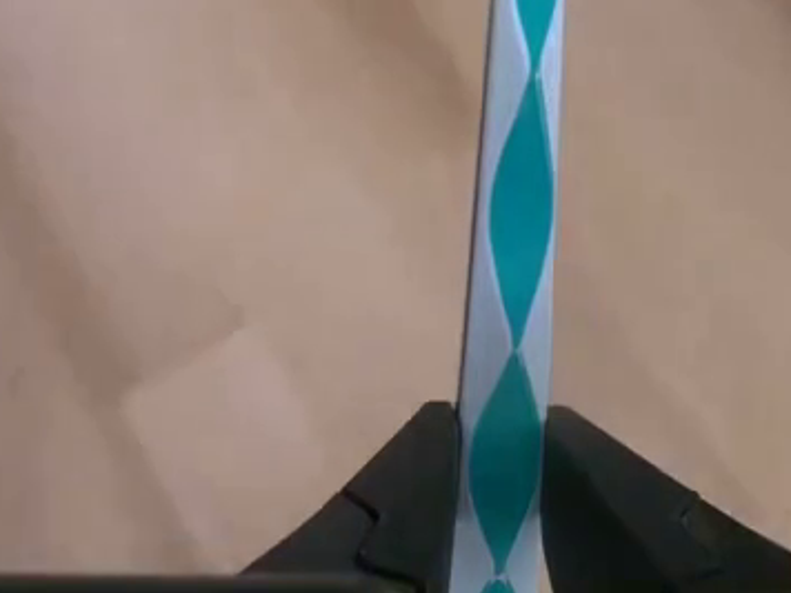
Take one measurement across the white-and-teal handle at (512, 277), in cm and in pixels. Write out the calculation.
Physical size ~ 1.1 cm
Edges: (469, 275), (551, 279)
Size in pixels = sqrt((551 - 469)**2 + (279 - 275)**2) = 82 px
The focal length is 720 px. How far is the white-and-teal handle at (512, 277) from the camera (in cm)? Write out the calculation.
Depth = focal length * physical size / size in pixels = 720 * 1.1 / 82 = 9.7 cm
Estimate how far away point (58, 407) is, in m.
0.19
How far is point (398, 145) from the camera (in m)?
0.22
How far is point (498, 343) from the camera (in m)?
0.10
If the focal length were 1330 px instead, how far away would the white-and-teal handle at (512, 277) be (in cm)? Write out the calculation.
Depth = focal length * physical size / size in pixels = 1330 * 1.1 / 82 = 17.8 cm
